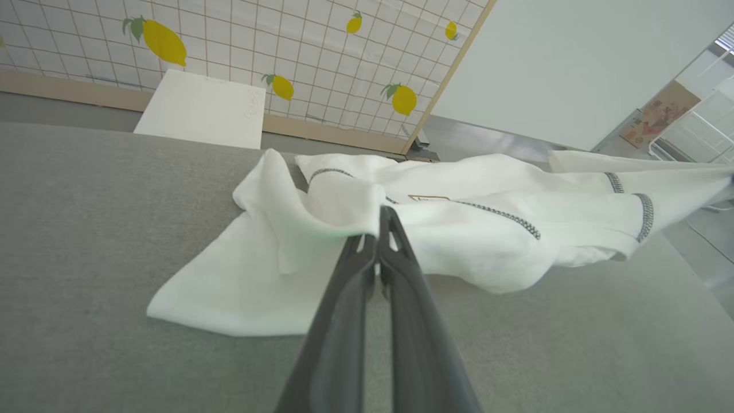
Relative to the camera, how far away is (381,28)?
2.130 ft

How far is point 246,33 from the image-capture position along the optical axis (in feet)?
1.979

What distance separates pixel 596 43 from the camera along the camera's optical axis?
0.951 m

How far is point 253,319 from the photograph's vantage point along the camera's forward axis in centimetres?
17.0

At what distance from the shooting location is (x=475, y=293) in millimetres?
247

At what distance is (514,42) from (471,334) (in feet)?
3.283

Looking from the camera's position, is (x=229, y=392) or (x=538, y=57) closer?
(x=229, y=392)

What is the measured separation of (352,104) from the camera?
79.7 cm

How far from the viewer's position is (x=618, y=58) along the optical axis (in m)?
1.015

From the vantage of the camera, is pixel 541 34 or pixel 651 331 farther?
pixel 541 34

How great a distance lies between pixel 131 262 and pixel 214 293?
0.056 m

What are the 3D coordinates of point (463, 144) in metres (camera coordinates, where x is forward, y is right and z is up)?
(1.202, 0.415, 0.225)

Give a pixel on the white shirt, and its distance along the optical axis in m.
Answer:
(487,240), 0.143 m

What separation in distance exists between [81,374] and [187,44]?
0.678 meters

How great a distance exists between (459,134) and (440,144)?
15.6 cm

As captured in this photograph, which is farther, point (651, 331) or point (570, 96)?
point (570, 96)

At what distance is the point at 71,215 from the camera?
0.176 meters

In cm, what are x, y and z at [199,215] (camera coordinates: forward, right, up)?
(20.7, -12.5, -1.4)
